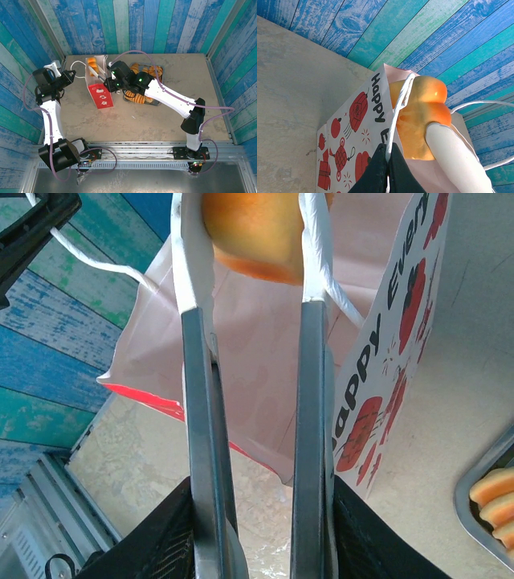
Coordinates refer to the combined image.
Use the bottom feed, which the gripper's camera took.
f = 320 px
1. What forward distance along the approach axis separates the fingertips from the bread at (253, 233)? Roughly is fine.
The bread at (253, 233): 0.06 m.
